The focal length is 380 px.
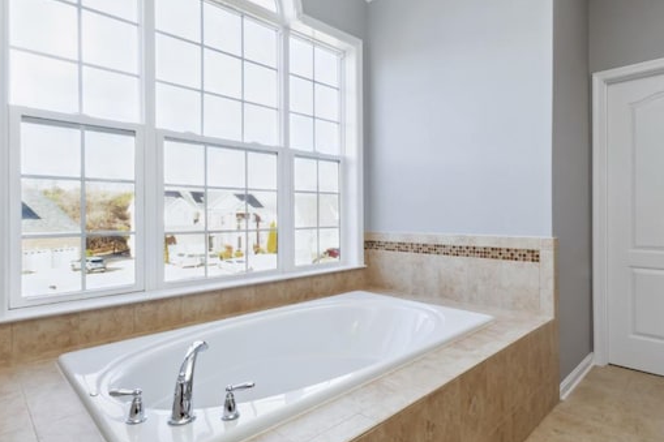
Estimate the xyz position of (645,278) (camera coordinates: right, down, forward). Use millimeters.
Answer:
(2132, 390, 2506)

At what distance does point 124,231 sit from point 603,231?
3.05m

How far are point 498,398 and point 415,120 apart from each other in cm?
190

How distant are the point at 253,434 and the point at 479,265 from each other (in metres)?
1.85

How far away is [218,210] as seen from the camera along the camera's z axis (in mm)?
2359

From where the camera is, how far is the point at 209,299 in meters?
2.18

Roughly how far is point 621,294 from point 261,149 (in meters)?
2.69

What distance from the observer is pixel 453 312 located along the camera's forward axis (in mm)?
2151

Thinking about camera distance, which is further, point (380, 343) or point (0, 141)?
point (380, 343)

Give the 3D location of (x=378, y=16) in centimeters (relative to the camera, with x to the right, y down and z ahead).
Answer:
(38, -164, 301)

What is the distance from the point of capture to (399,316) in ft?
7.59

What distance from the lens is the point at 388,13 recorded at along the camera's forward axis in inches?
116

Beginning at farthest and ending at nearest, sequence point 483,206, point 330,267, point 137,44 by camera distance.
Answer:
point 330,267 > point 483,206 > point 137,44

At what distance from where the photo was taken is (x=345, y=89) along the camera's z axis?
3099 mm

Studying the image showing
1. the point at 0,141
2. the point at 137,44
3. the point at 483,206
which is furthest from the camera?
the point at 483,206

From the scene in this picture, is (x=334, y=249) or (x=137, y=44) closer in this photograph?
(x=137, y=44)

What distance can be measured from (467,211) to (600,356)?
4.75ft

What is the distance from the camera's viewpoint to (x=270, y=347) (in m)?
2.11

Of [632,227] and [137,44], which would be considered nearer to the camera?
[137,44]

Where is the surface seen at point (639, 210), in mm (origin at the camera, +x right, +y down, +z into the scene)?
(2096, -72, 2499)

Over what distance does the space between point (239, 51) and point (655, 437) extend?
309 centimetres

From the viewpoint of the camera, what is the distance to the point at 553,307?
2144mm

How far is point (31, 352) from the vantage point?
1.68m
